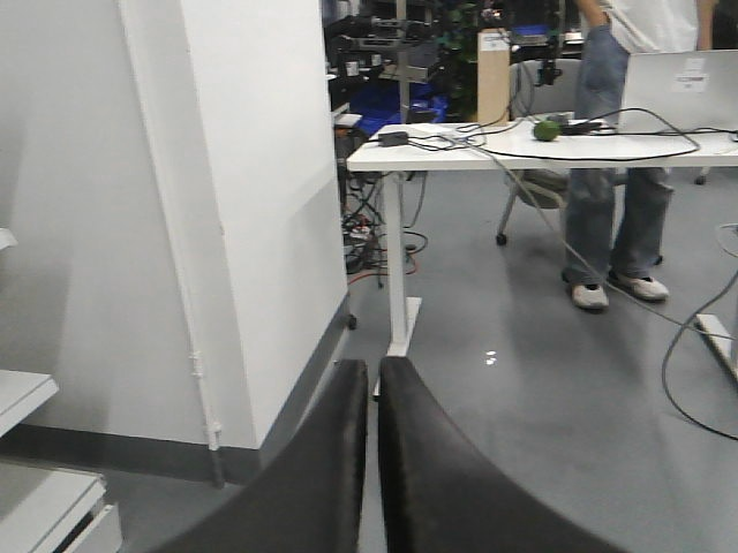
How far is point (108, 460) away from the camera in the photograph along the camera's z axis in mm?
1513

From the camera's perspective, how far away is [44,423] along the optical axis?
1.518 m

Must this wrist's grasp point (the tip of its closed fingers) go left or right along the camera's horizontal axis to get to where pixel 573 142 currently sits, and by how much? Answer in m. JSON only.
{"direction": "right", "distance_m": 0.552}

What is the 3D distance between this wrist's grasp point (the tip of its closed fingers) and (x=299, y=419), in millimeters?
1620

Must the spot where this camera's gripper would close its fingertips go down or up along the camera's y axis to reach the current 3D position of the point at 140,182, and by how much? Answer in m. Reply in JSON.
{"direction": "up", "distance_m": 0.187}

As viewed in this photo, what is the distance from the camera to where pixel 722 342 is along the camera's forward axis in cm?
186.4

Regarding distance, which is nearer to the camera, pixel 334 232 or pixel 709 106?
pixel 709 106

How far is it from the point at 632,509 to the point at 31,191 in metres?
1.512

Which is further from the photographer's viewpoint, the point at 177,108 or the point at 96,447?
the point at 96,447

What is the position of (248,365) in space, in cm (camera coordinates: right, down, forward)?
(-28.0, 25.0, 132.6)

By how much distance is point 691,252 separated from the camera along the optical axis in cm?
268.0

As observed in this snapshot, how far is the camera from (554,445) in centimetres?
151.7

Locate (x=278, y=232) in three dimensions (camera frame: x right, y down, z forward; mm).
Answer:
(-238, -70, 1499)

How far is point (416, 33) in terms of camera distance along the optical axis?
2.353 m

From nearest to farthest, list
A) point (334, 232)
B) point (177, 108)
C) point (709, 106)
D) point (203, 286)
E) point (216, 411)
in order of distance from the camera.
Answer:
point (177, 108)
point (203, 286)
point (216, 411)
point (709, 106)
point (334, 232)

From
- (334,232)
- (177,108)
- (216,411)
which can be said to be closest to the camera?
(177,108)

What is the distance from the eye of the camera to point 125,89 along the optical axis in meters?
1.106

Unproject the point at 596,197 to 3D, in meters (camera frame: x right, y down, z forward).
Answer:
(0.852, -0.229, 2.142)

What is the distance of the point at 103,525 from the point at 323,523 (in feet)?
4.616

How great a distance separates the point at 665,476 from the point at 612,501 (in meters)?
0.175

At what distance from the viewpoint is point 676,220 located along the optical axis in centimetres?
310.3

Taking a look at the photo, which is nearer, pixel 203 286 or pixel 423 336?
pixel 203 286

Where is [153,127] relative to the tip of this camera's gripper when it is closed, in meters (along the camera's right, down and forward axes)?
(-0.422, -0.288, 1.003)

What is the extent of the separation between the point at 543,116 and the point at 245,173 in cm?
124.0

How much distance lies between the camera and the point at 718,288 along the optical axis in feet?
7.601

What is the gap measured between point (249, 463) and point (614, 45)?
180.5 cm

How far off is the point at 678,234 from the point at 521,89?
4.851 ft
